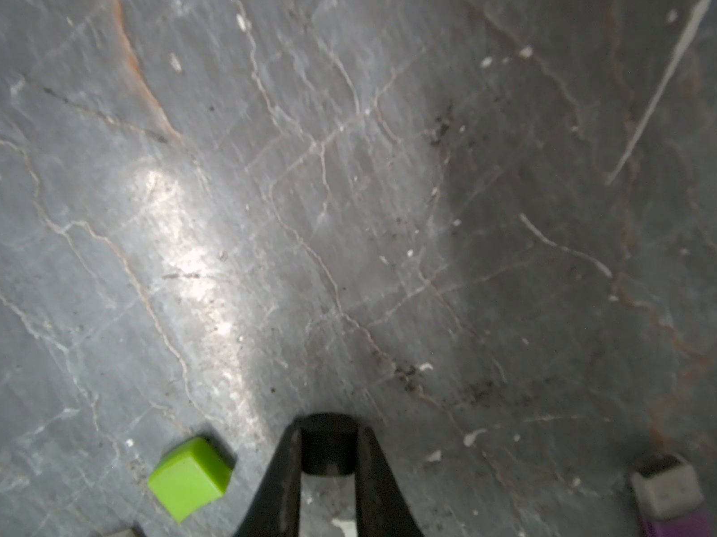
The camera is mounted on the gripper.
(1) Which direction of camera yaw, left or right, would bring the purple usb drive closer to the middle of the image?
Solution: right
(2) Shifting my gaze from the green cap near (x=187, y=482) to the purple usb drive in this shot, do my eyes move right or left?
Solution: right
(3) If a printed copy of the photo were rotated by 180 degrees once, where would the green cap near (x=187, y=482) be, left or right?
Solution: right
